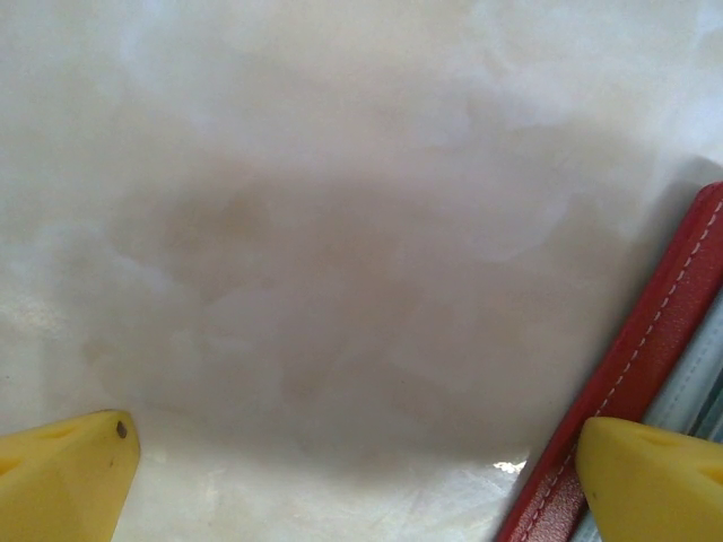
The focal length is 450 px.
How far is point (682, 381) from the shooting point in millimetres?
87

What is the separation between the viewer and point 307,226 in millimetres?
88

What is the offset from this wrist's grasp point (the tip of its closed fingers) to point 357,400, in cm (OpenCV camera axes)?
(0.0, -0.7, 0.1)

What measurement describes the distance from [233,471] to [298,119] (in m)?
0.076

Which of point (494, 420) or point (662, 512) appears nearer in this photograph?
point (662, 512)

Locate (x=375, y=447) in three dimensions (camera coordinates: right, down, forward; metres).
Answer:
(0.005, 0.038, 0.097)

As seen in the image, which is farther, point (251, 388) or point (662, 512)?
point (251, 388)

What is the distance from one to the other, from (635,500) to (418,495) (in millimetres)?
43

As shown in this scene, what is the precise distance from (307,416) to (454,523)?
1.68 inches

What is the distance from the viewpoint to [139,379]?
9.3cm

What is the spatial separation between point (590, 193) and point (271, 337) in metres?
0.071

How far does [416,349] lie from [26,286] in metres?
0.081

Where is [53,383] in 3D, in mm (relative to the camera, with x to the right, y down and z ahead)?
(-64, 23, 93)

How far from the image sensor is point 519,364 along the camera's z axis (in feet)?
0.310

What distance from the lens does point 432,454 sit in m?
0.098

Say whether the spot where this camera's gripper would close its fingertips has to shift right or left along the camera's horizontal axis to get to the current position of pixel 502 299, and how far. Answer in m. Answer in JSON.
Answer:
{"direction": "right", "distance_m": 0.030}

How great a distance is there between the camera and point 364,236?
3.51 inches

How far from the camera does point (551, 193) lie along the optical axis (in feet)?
0.290

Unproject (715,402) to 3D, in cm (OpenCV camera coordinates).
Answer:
(7.1, 2.5, 8.7)

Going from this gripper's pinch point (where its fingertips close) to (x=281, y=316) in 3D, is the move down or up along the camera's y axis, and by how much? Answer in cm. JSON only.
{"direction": "up", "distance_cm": 2.6}

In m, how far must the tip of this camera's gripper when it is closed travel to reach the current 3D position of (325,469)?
0.012

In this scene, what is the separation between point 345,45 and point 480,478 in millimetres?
95

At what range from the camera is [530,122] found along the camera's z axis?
86mm

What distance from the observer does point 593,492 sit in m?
0.089
